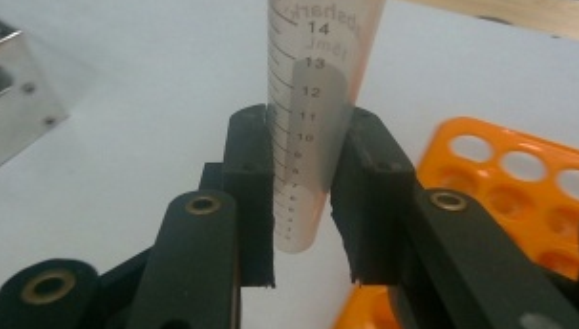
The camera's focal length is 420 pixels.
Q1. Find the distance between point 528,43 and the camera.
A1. 13 inches

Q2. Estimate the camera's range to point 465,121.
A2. 8 inches

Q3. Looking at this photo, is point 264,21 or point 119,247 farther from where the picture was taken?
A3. point 264,21

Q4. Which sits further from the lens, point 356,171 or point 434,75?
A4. point 434,75

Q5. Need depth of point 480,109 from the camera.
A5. 11 inches

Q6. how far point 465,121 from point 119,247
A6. 8 inches

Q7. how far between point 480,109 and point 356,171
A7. 9 inches

